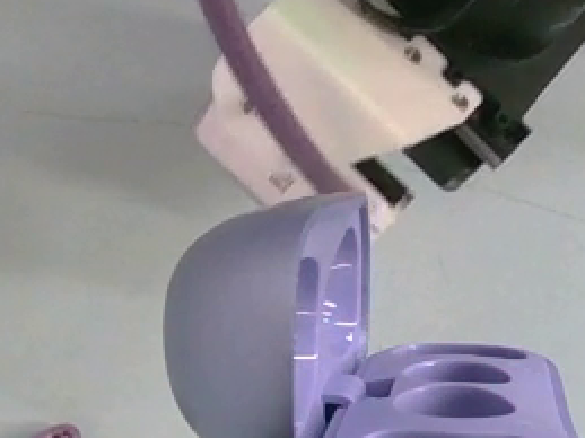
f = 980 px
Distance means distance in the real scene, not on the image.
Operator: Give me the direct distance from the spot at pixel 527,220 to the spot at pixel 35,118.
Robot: 20.9 cm
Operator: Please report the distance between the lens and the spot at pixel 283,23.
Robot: 27.5 cm
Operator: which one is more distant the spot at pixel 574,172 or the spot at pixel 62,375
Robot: The spot at pixel 574,172
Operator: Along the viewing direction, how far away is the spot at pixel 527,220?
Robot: 42.6 cm
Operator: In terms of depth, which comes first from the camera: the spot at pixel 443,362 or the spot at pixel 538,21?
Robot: The spot at pixel 443,362
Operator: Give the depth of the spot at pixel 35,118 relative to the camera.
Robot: 42.5 cm
